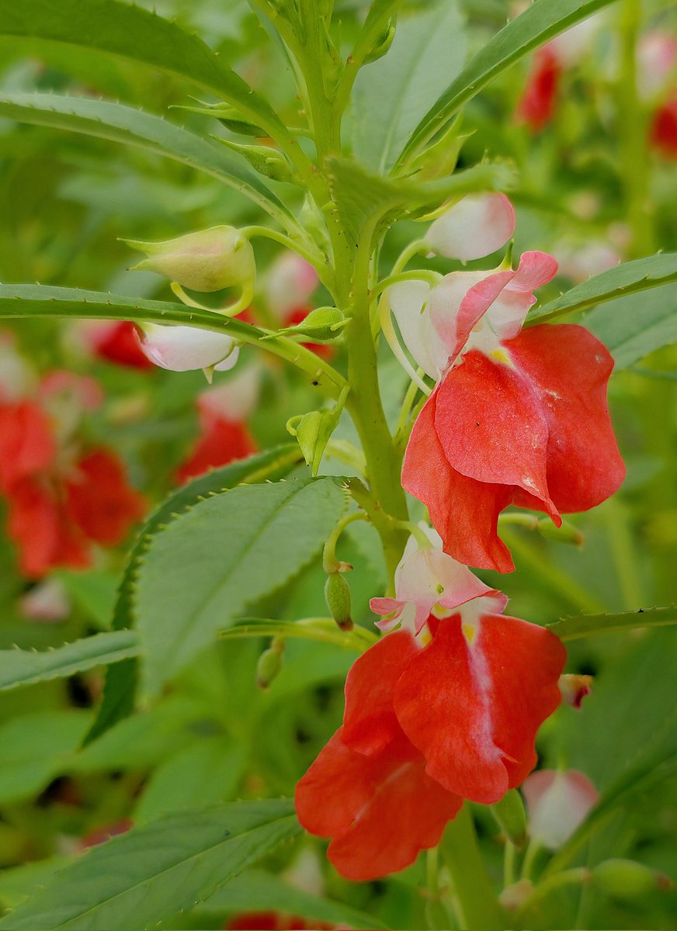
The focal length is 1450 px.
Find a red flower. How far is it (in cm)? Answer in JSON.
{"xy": [430, 735], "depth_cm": 19.1}
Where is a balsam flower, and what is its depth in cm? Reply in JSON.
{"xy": [502, 409], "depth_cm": 18.9}
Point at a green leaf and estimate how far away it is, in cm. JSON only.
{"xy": [160, 518], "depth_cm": 23.1}
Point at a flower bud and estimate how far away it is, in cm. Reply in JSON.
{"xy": [201, 259], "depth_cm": 19.4}
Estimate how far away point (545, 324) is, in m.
0.200
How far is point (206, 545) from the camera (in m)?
0.173
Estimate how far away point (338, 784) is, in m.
0.203
